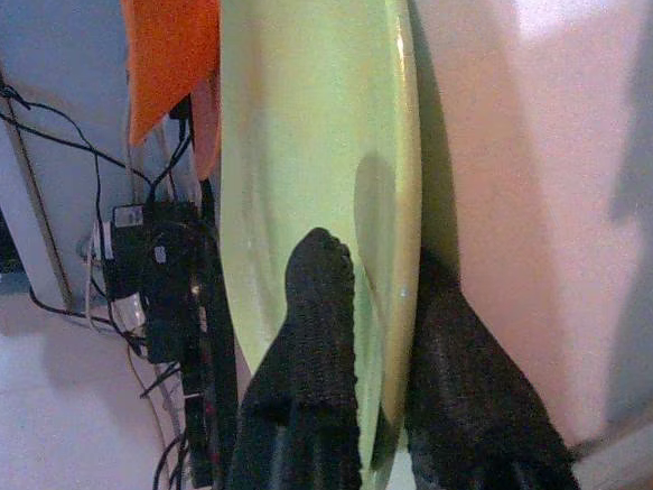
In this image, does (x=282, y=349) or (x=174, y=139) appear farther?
(x=174, y=139)

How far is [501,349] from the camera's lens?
69 millimetres

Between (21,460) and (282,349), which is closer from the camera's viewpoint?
(282,349)

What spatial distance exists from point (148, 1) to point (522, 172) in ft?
0.72

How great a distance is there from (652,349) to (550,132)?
34 mm

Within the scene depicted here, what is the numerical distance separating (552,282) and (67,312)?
2.366 ft

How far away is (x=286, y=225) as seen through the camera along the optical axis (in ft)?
0.60

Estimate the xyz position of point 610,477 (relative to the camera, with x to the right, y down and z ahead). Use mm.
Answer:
(44, 36, 68)

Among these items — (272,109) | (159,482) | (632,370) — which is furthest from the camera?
(159,482)

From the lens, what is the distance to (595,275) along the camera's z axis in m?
0.07

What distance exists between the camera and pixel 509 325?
0.253 feet

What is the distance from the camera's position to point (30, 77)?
0.46m

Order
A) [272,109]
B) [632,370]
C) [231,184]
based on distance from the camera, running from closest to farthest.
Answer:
[632,370] → [272,109] → [231,184]

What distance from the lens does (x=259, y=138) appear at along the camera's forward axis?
20.4 cm

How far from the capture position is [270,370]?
6.8cm

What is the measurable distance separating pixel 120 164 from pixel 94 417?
32.9cm

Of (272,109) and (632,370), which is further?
(272,109)

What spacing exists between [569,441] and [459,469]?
2.5 cm

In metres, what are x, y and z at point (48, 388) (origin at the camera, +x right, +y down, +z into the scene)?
(-0.368, 0.190, 0.595)

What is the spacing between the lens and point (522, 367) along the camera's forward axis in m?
0.08

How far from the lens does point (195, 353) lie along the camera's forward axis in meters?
0.42

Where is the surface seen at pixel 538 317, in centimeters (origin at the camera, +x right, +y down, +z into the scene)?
(3.5, 1.2, 7.3)
